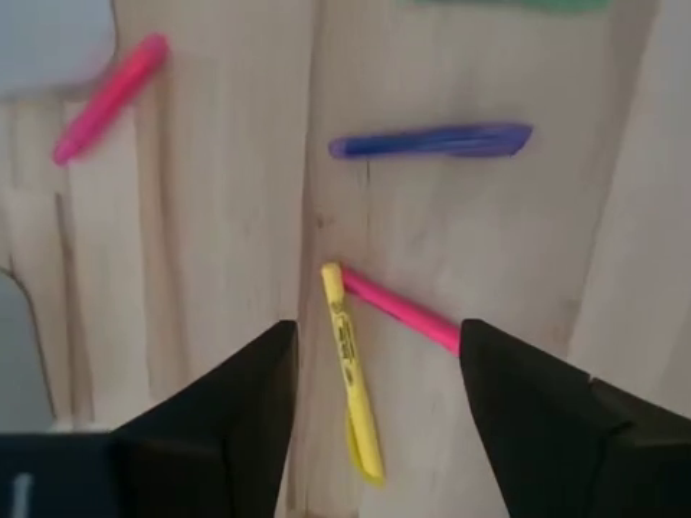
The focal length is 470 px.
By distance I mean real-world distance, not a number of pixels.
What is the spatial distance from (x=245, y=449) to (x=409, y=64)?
188mm

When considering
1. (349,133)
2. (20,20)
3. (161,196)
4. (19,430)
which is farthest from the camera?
(19,430)

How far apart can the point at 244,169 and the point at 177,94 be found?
4.9 cm

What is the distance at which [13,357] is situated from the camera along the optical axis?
274 mm

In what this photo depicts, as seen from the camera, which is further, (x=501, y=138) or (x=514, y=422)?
(x=501, y=138)

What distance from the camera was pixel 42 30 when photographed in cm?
18.4

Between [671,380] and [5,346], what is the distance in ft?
1.183

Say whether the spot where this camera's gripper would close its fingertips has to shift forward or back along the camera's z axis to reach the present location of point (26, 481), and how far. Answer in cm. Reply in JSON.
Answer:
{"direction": "back", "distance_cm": 7.4}

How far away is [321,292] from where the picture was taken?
0.248 m

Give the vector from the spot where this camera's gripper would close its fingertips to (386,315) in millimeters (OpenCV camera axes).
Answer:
(12, 10, 135)

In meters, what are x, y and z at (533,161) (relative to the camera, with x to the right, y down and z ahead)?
(0.084, -0.044, 0.210)

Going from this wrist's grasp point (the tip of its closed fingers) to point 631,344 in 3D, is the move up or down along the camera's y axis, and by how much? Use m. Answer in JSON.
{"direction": "down", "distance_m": 0.021}

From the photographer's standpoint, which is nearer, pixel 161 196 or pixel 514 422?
pixel 514 422

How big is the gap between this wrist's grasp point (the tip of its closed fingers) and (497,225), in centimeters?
13.3

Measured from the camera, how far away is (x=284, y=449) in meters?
0.090

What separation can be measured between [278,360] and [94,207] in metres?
0.225

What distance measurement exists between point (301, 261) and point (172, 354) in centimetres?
10.4

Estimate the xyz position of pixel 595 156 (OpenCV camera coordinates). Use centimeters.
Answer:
(10.9, -4.5, 20.4)

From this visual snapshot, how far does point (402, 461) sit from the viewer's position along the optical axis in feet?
0.881

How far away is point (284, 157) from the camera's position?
0.231m

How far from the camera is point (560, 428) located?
0.067 meters

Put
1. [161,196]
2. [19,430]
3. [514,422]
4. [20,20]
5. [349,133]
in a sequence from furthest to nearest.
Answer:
[19,430] → [161,196] → [349,133] → [20,20] → [514,422]

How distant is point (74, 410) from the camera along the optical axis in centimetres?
30.6

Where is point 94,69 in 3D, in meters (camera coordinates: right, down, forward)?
(-0.124, -0.093, 0.228)

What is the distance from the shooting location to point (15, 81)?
0.186m

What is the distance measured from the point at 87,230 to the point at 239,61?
0.133 meters
